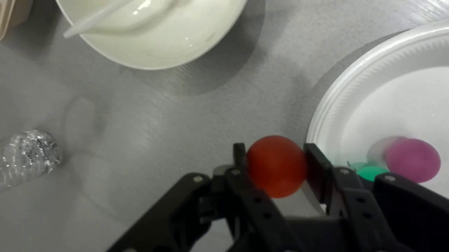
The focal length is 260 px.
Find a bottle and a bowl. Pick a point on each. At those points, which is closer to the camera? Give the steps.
Bottle: pixel (29, 157), depth ≈ 33.4 cm
Bowl: pixel (189, 38), depth ≈ 25.0 cm
Comparison: 25.0 < 33.4
Closer: bowl
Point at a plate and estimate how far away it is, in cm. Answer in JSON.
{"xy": [403, 102], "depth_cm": 23.5}
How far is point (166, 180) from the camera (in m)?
0.338
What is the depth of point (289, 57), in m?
0.254
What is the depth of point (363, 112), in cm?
24.6
